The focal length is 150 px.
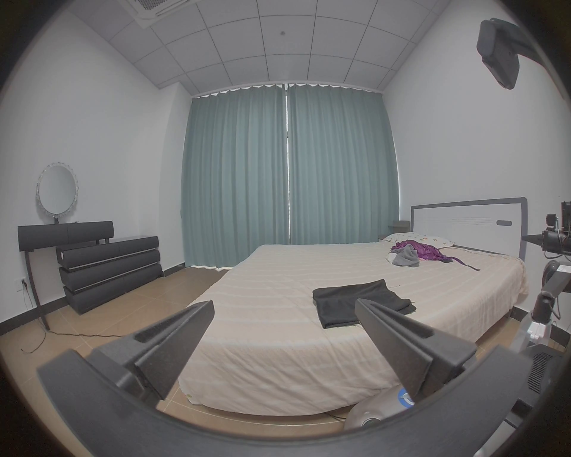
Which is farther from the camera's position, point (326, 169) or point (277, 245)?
point (326, 169)

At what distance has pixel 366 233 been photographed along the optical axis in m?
2.059

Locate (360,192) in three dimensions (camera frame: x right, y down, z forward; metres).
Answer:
(1.065, -0.504, 2.009)

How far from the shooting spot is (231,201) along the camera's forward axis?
2058 mm

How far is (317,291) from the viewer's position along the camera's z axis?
540 millimetres

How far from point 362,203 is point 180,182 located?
2711mm

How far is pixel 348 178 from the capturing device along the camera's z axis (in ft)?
6.543

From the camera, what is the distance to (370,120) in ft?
6.294

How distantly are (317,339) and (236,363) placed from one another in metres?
0.213

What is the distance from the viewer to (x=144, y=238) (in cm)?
143.6

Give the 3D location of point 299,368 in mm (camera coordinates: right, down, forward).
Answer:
(37, 346, 300)

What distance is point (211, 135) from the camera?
6.628 feet

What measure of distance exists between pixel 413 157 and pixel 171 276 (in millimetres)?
3585

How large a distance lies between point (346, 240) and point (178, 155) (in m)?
2.791

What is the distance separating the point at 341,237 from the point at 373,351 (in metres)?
1.852

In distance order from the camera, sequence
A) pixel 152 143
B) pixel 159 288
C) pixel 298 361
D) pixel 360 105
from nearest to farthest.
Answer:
pixel 298 361, pixel 159 288, pixel 152 143, pixel 360 105

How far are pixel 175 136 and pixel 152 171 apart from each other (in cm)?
65.3

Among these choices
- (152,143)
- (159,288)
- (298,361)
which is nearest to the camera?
(298,361)

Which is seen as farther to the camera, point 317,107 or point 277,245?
point 317,107

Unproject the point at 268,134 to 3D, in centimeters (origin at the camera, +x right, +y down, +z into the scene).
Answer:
(-23.7, -134.5, 198.6)

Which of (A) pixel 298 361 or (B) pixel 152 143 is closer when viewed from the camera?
(A) pixel 298 361

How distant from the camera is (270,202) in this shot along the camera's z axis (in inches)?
80.53

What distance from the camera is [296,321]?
399 millimetres
